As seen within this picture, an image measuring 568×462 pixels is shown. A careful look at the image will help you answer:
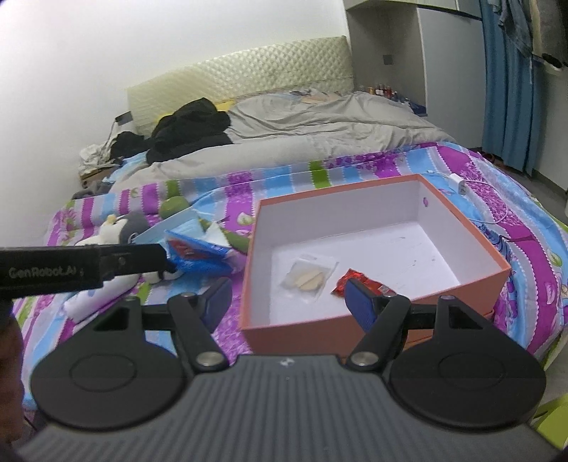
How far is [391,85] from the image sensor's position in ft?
6.438

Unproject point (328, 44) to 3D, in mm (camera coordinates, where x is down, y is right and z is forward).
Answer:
(-1372, 317, 1725)

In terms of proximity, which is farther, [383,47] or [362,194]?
[383,47]

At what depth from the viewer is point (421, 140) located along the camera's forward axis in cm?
84.4

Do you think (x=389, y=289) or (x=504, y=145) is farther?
(x=504, y=145)

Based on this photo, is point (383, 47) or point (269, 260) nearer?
point (269, 260)

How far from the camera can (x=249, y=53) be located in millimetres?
1714

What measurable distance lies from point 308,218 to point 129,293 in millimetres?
451

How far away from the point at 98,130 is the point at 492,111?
11.511 ft

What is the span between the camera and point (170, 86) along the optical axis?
5.688 feet

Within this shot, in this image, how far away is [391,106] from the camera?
1.139m

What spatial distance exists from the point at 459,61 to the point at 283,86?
145.0 centimetres

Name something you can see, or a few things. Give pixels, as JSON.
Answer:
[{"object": "orange box", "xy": [462, 284]}]

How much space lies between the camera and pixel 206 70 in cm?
173.5

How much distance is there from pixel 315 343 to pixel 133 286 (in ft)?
1.575

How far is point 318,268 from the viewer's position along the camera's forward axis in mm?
481

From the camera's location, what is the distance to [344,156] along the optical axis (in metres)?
0.817

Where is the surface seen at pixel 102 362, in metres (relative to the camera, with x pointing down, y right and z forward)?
(0.035, -0.046, 0.045)
